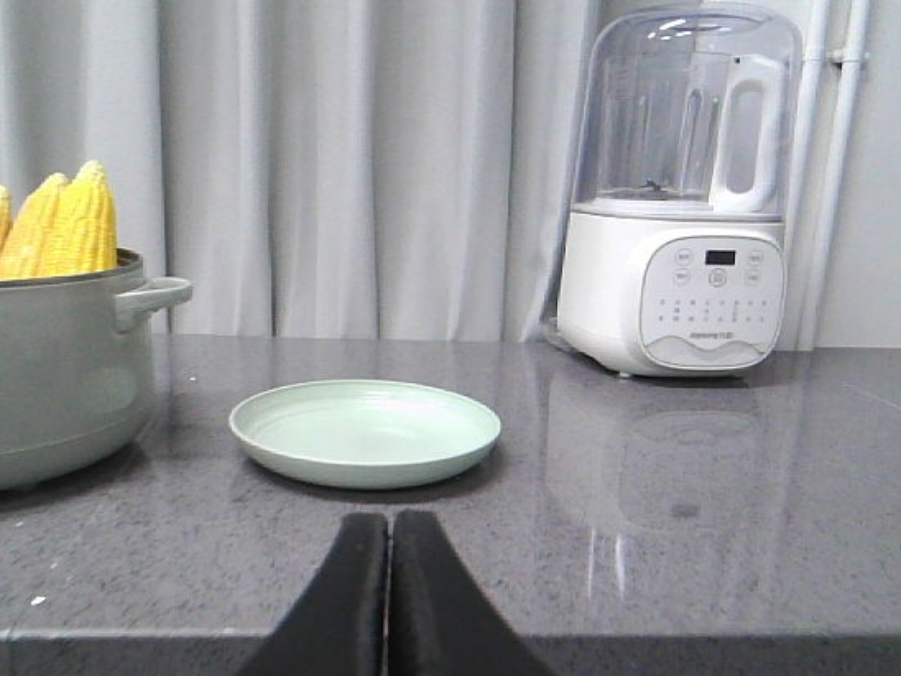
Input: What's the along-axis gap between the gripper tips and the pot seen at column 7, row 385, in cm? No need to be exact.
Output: 33 cm
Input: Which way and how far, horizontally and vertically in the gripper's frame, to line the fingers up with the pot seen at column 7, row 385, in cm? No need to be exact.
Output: left: 22 cm and down: 11 cm
